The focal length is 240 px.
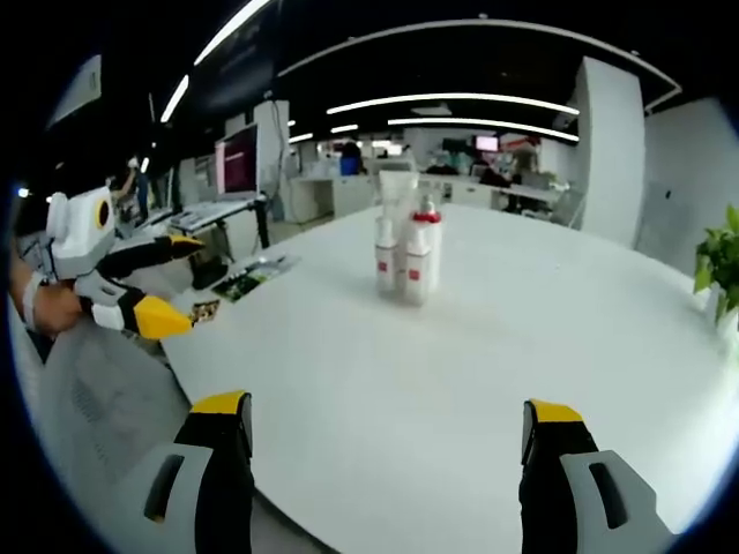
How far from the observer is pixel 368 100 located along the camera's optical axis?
3830 millimetres

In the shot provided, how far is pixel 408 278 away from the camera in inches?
13.13

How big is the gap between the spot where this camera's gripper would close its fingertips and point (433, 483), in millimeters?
99

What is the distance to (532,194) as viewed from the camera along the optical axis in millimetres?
2001

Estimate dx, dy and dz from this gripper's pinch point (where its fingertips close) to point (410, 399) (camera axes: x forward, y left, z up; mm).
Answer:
(89, -13, -51)

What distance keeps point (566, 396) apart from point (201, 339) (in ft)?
1.578

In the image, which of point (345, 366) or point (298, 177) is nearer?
point (345, 366)

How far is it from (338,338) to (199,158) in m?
5.157

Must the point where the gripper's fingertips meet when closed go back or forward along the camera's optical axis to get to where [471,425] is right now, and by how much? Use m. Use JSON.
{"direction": "forward", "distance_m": 0.058}

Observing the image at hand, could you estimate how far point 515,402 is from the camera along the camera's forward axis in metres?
0.200

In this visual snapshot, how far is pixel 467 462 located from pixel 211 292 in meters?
0.503

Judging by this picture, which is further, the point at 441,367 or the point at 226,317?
the point at 226,317

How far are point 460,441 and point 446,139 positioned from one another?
17.942 ft

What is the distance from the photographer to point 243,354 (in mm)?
266

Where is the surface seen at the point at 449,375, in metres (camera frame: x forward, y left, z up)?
(0.240, -0.068, -0.091)

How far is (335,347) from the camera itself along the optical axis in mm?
282

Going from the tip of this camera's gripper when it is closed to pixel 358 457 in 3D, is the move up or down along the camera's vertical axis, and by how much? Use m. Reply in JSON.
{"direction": "down", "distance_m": 0.082}

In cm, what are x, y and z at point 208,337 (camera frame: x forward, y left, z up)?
(29.1, 26.2, -7.2)

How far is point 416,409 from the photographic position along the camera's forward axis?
8.16 inches

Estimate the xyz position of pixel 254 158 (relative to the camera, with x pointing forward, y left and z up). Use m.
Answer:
(0.568, 0.380, 0.382)

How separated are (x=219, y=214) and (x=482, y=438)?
28.57 inches

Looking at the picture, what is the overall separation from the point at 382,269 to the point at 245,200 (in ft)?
1.825

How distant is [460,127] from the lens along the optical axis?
13.519ft

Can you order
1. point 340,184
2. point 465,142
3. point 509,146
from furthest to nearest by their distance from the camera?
point 465,142 → point 509,146 → point 340,184

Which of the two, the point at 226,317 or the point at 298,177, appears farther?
the point at 298,177

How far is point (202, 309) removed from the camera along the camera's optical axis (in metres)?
0.352

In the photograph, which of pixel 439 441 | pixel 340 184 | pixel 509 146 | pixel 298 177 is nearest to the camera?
pixel 439 441
